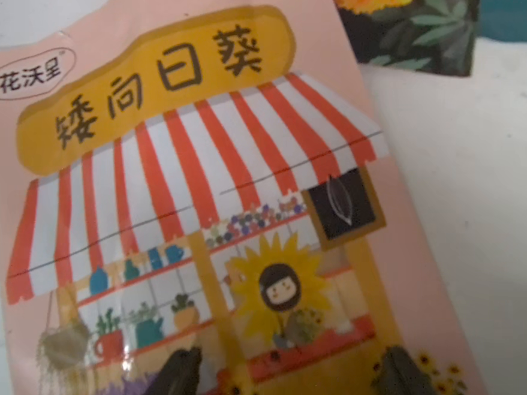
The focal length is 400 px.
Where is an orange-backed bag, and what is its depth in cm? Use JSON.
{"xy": [205, 213], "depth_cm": 10.6}
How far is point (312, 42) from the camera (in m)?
0.113
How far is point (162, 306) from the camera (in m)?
0.104
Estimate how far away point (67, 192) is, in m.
0.118
